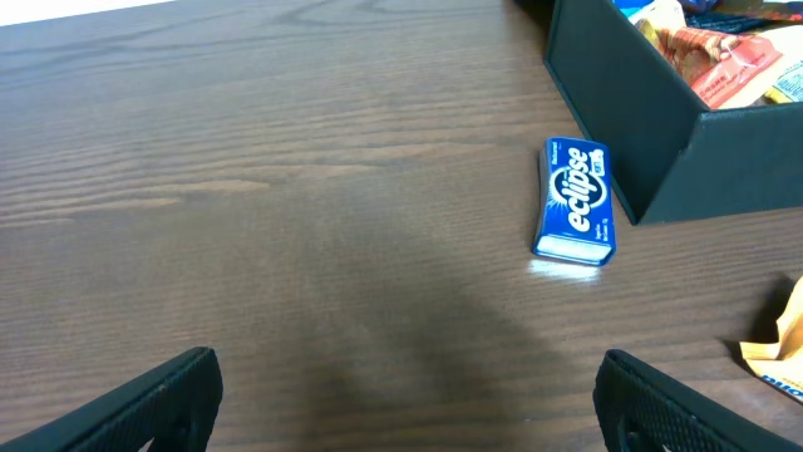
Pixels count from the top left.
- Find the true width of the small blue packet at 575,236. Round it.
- 4 cm
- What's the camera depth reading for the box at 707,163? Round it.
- 20 cm
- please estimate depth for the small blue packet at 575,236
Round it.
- 21 cm
